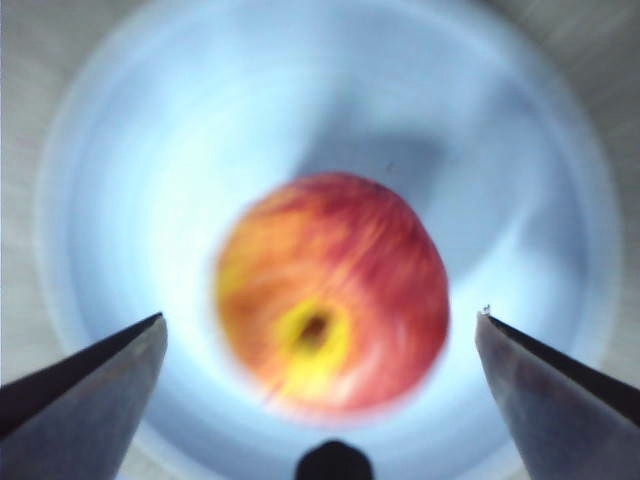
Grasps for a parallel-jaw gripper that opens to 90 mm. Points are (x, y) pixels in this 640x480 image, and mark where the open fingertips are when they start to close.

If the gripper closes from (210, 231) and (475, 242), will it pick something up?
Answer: Yes

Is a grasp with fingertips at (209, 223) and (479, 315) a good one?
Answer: Yes

